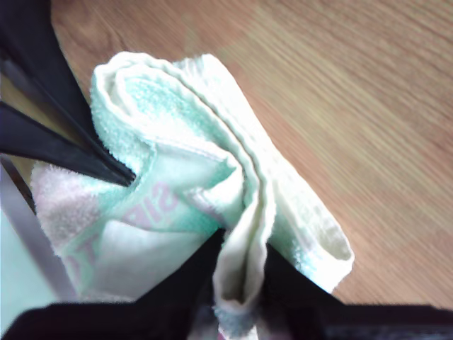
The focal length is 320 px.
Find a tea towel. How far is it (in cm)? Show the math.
Location: (205, 135)
Edges: (71, 281), (269, 138)
Span in the image = sqrt((269 - 71)^2 + (281 - 138)^2) = 244 px
True span: about 10.3 cm
Distance from the camera = focal length * true span / span in the image = 320 * 10.3 / 244 = 13.5 cm
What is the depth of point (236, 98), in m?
0.13
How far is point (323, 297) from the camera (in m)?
0.08
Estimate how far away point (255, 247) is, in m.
0.10
